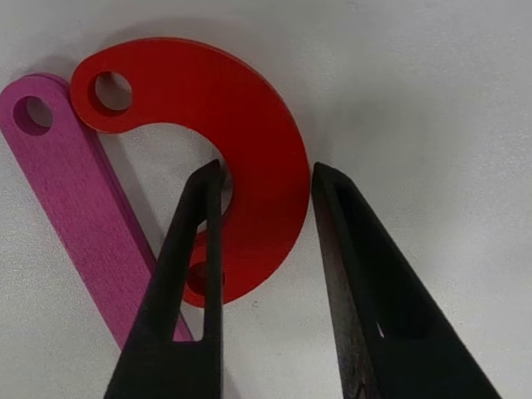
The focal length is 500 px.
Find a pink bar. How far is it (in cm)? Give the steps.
Position in the image: (73, 193)
Edges: (51, 224), (120, 186)
Apparent span = √((120 − 51)² + (224 − 186)²) = 79 px
True span ≈ 1.8 cm
Depth = focal length × true span / apparent span = 500 × 1.8 / 79 = 11.4 cm
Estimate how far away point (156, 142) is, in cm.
10.7
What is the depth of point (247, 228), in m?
0.11
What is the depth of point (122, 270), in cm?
11.4
